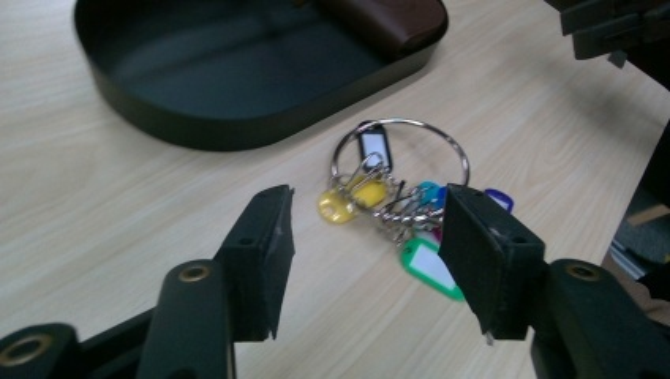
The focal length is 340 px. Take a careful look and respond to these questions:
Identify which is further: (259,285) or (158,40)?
(158,40)

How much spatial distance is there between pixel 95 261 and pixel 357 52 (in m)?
0.237

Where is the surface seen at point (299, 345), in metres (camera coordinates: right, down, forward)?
(-0.016, 0.073, 0.160)

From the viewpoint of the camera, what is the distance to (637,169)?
0.315m

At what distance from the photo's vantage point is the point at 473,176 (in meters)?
0.250

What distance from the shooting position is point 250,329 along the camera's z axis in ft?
0.250

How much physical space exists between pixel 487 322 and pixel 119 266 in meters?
0.156

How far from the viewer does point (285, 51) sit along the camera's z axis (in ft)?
0.864

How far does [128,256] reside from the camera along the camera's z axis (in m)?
0.160

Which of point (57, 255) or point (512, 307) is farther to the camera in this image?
point (57, 255)

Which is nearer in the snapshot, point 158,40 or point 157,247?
point 157,247

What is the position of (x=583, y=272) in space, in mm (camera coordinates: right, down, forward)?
(48, 16, 65)

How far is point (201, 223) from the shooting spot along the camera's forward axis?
0.582 feet

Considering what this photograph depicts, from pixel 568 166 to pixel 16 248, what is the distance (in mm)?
367

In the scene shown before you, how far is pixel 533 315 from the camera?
0.236ft

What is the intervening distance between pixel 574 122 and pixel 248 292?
36.7cm

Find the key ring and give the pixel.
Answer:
(398,190)

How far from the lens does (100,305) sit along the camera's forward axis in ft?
0.481
